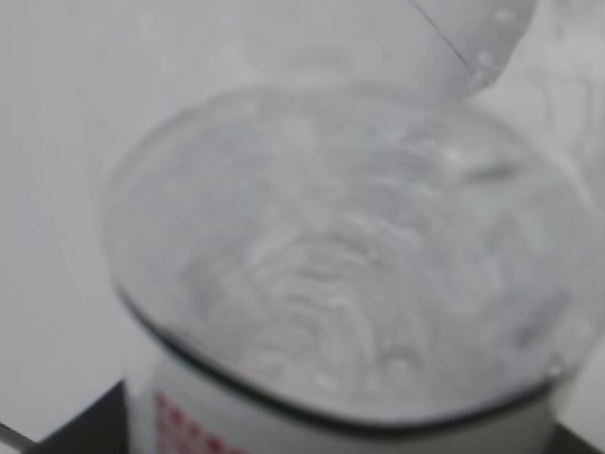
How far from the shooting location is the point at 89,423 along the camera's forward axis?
0.083m

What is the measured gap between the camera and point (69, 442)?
78 mm

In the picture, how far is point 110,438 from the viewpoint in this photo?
79mm

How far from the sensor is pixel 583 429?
204mm

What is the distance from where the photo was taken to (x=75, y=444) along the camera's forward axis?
7.7 cm

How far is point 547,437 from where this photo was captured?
81mm

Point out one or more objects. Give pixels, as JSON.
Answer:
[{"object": "bottle", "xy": [343, 294]}]
